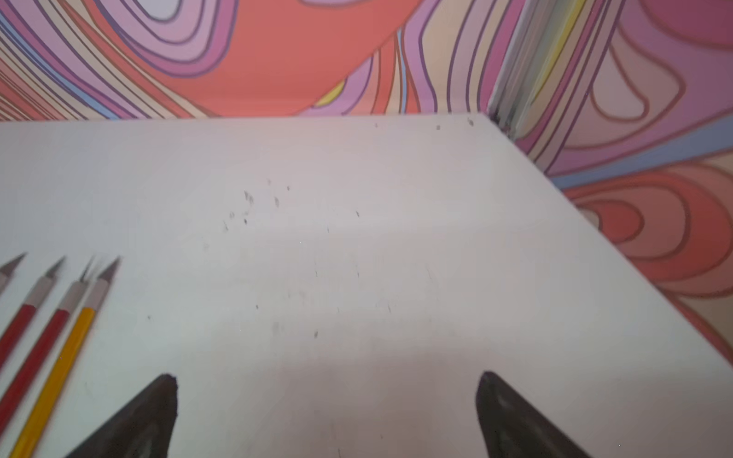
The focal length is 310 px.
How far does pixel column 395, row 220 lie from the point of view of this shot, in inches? About 11.1 inches from the camera.
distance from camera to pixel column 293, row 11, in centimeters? 35.5 centimeters.
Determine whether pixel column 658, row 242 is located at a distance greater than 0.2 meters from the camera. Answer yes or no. Yes.
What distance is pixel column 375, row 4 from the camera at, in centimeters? Pixel column 375, row 4 sits about 36.7 centimeters away.
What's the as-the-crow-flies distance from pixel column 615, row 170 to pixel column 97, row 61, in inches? 23.2 inches
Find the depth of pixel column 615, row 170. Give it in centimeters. The depth is 32.4 centimeters.
